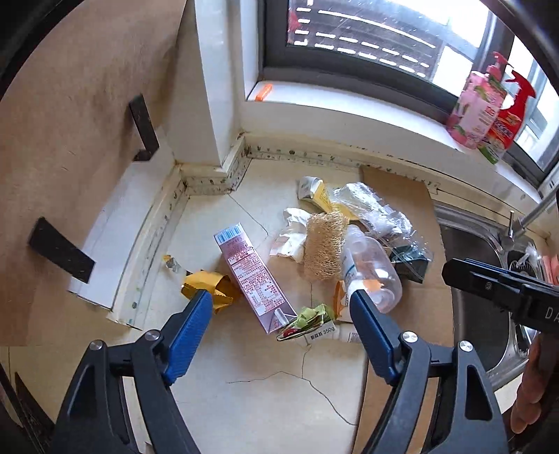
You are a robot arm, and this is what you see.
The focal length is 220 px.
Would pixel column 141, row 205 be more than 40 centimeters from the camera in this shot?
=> No.
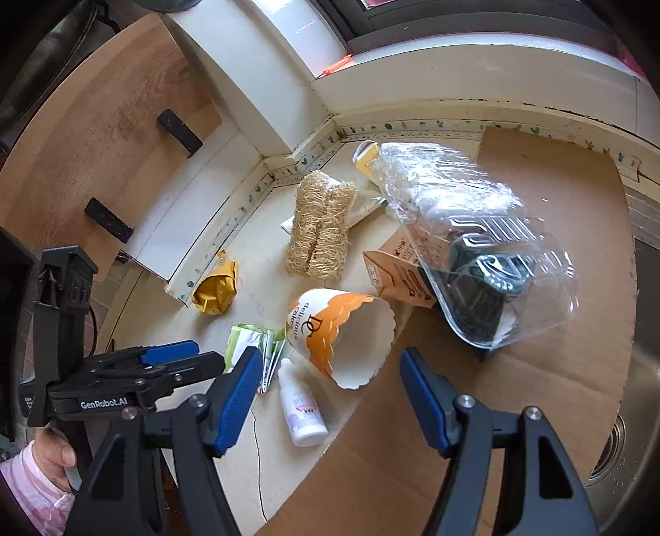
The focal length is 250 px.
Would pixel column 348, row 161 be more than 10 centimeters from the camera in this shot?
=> Yes.
